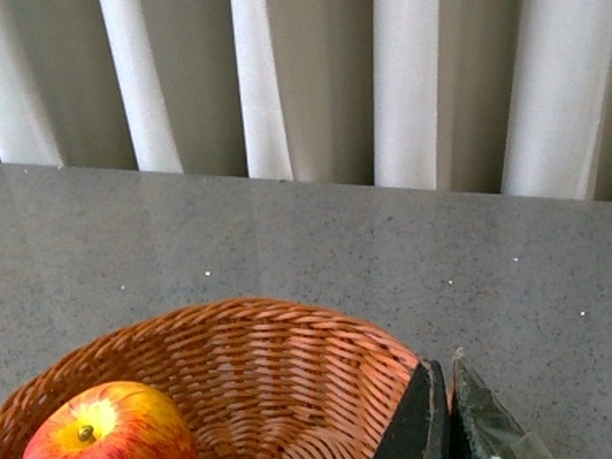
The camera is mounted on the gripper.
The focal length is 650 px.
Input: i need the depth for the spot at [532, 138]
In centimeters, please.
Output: 58.1 cm
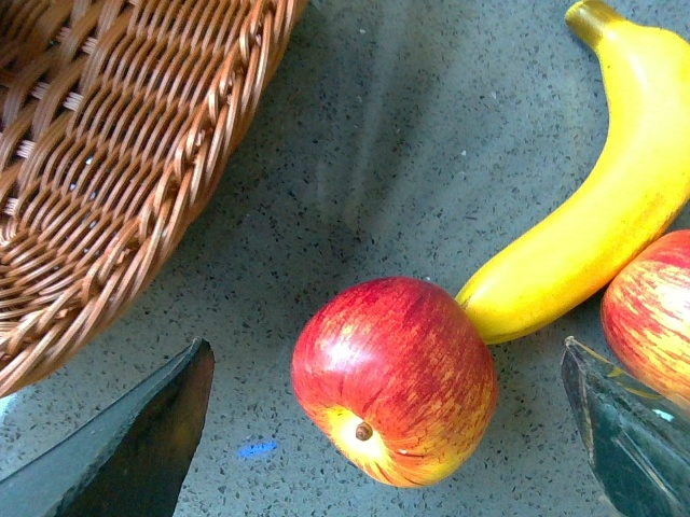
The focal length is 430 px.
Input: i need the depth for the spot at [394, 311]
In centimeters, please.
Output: 14.2 cm
